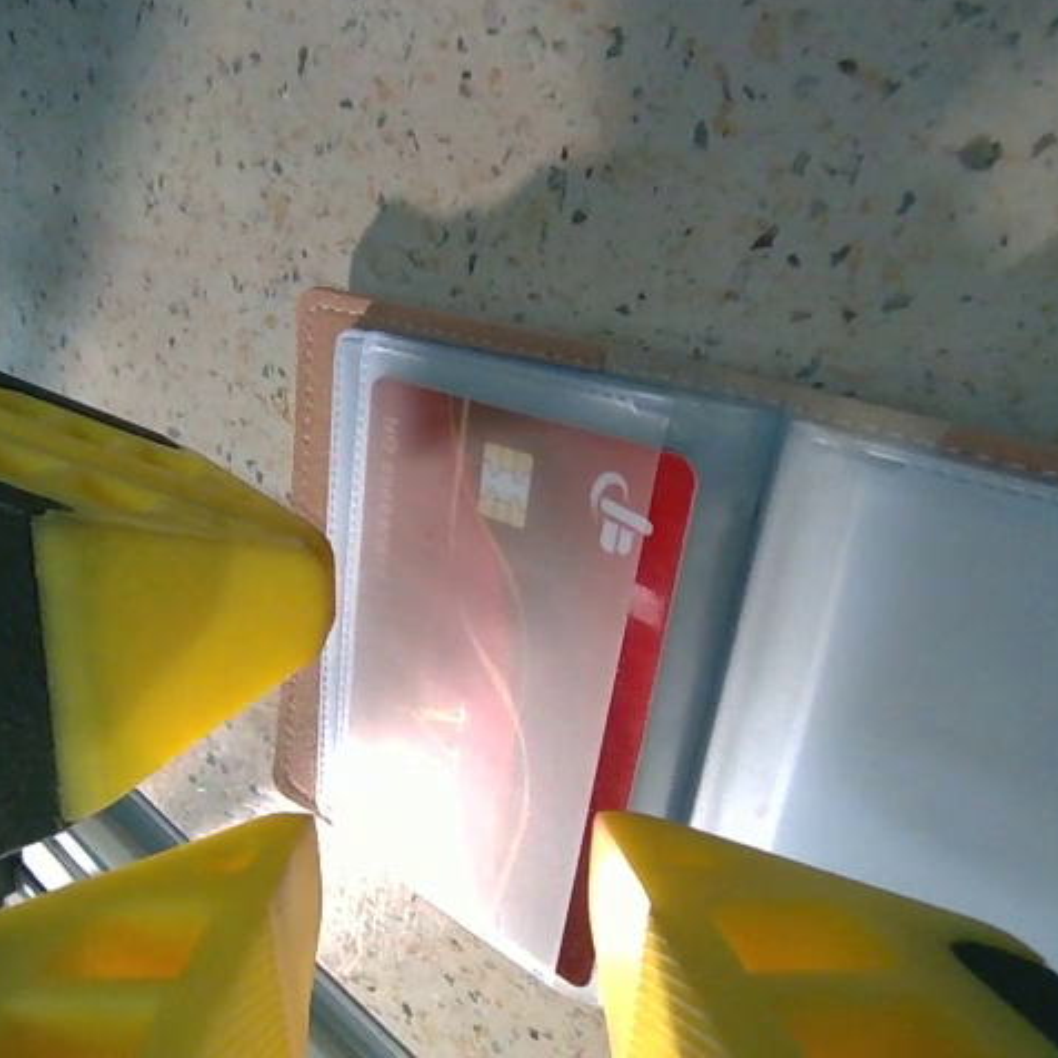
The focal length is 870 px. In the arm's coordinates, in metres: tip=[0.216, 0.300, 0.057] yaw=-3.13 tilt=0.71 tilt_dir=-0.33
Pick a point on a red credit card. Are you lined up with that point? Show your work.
Red credit card: pixel (505, 661)
Spot straight below the gripper: (615, 737)
Error right in the image ≈ -0.019 m
Error up in the image ≈ 0.006 m
Image right, in the arm's axes = (cos(yaw), sin(yaw)) = (cos(-3.13), sin(-3.13)) = (-1.000, -0.012)
Image up, in the arm's axes = (-sin(yaw), cos(yaw)) = (0.012, -1.000)
Move = error right × image right + error up × image up = -0.019 × (-1.000, -0.012) + 0.006 × (0.012, -1.000) = (0.019, -0.006) m
Goal = tip + move = (0.216, 0.300) + (0.019, -0.006) = (0.235, 0.294) m
Length of the move = √(0.019² + (-0.006)²) = 0.01992 m
Lined up (within 0.02 m)? 0.01992 < 0.02, so yes
